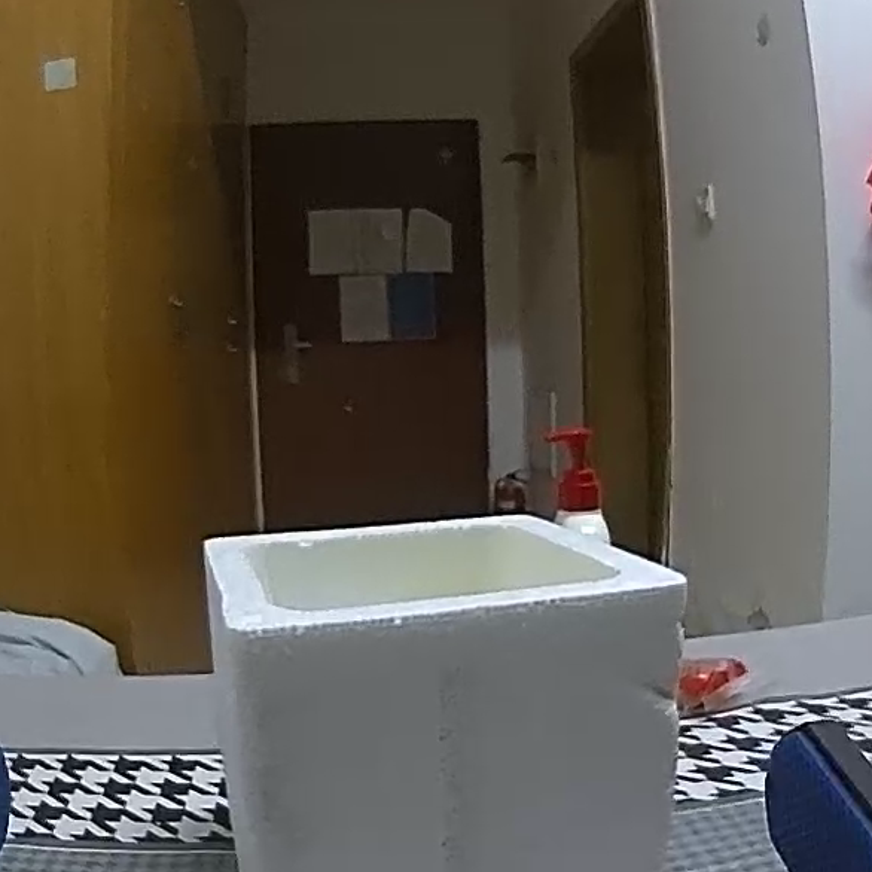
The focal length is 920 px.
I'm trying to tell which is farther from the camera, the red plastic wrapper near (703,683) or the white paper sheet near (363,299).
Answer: white paper sheet
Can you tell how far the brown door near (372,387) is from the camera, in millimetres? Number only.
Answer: 4120
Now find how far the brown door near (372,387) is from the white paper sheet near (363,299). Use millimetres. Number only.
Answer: 398
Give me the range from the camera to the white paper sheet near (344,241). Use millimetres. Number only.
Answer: 4040
